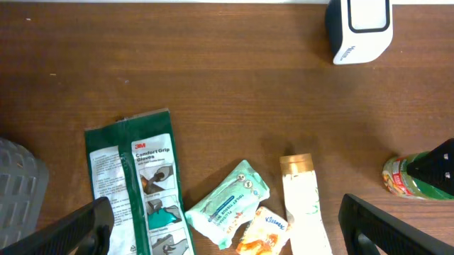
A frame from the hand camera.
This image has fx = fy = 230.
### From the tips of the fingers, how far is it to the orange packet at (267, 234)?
264 millimetres.

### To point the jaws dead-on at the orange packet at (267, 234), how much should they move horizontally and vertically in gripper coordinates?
Right 56 millimetres, down 206 millimetres.

